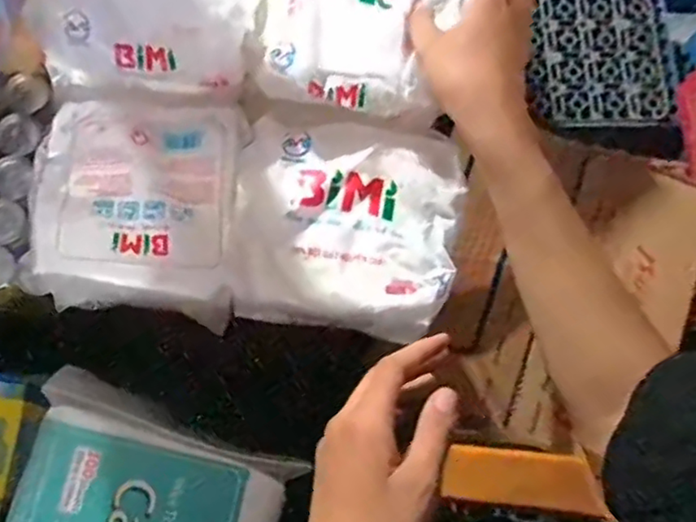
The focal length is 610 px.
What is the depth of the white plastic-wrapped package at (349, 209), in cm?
54.0
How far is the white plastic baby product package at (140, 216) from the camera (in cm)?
54.8
